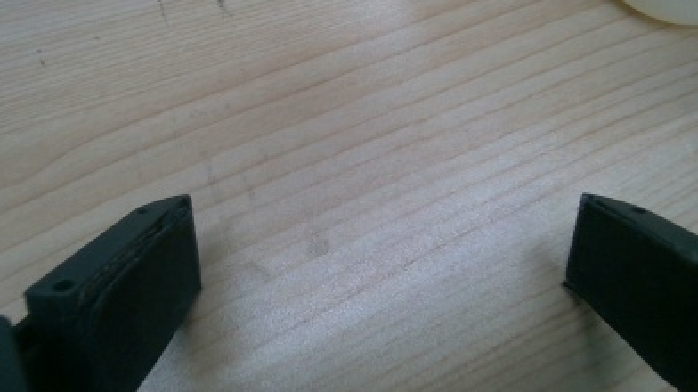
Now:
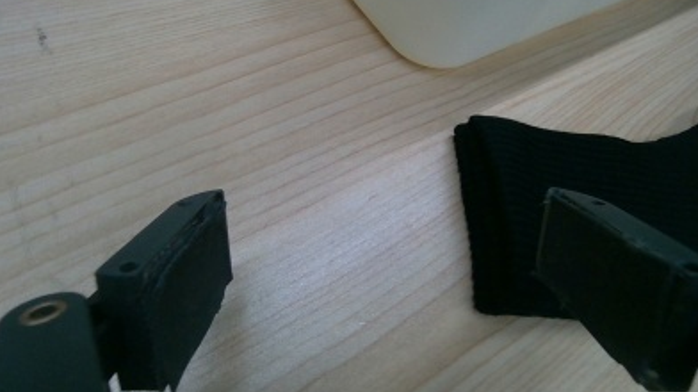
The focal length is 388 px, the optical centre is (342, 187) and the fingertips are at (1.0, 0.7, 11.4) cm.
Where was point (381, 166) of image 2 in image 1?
[631, 150]
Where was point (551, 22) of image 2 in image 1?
out of view
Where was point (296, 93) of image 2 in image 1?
[506, 58]
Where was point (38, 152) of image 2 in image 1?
[227, 121]
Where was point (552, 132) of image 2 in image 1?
out of view
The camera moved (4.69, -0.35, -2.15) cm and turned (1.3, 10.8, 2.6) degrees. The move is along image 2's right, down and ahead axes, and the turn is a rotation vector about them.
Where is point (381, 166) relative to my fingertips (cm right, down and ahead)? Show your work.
In image 1: (631, 150)
Lens distortion: small
With the camera's turn undone = (631, 150) rotated by (-1.3, -10.8, -2.6) degrees = (528, 152)
Disparity in x = 528 - 381 = 147 px
Pixels from centre = 528 - 342 = 186 px
Depth = (focal length * move right - pixels from centre * move ahead) / disparity = (388 * 4.69 - 186 * (-2.15)) / 147 = (1819.72 - (-399.9)) / 147 = 2219.62 / 147 = 15.1 cm
Right of the camera = (x - centre x) * depth / focal length = (381 - 342) * 15.1 / 388 = 1.5 cm
Down from the camera = (y - centre y) * depth / focal length = (166 - 187) * 15.1 / 388 = -0.8 cm
Offset = (right, down, depth) - fingertips = (1.5, -0.8, 15.1) - (1.0, 0.7, 11.4) = (0.5, -1.5, 3.7) cm
Between the fingers? no
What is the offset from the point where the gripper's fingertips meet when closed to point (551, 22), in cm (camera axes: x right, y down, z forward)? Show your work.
In image 1: out of view, so can't triangulate
Depth ≈ 18.7 cm
Right of the camera = (x - centre x) * depth / focal length = (551 - 342) * 18.7 / 388 = 10.1 cm
Down from the camera = (y - centre y) * depth / focal length = (22 - 187) * 18.7 / 388 = -8.0 cm
Offset = (right, down, depth) - fingertips = (10.1, -8.0, 18.7) - (1.0, 0.7, 11.4) = (9.1, -8.7, 7.3) cm
Between the fingers? no
